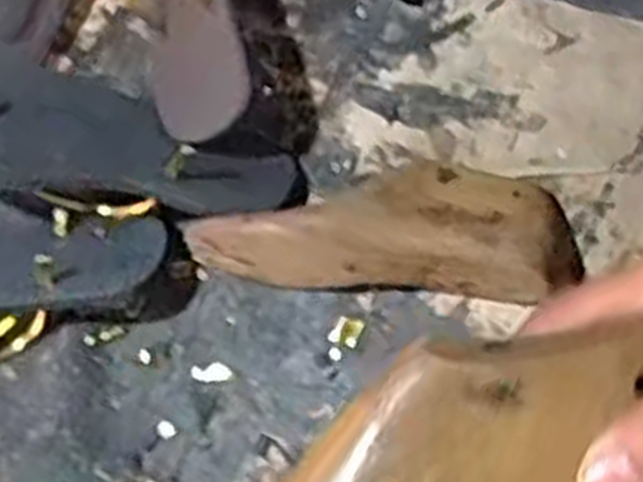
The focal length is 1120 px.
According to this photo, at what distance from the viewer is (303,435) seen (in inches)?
28.96

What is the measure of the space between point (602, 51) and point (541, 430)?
46.7cm

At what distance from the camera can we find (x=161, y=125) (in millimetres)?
754

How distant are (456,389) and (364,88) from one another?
471 millimetres

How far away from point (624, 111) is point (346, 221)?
0.675ft

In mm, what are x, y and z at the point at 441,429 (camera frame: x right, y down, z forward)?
(35, 55, 326)

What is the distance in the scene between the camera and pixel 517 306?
2.317ft

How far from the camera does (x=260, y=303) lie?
75.6 centimetres

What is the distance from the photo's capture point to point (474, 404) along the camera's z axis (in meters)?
0.326

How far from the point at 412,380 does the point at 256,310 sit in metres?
0.432

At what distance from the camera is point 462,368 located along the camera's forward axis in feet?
1.075

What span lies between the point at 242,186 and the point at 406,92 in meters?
0.126

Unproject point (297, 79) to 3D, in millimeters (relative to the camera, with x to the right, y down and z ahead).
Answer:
(-14, -111, 783)

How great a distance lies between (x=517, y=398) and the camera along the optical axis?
32.6cm

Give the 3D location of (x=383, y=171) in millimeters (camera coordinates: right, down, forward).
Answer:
(43, -47, 758)

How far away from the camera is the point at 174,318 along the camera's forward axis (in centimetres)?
76.4

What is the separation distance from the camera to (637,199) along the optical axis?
705 mm

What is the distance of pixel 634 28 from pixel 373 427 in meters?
0.485

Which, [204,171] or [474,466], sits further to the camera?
[204,171]
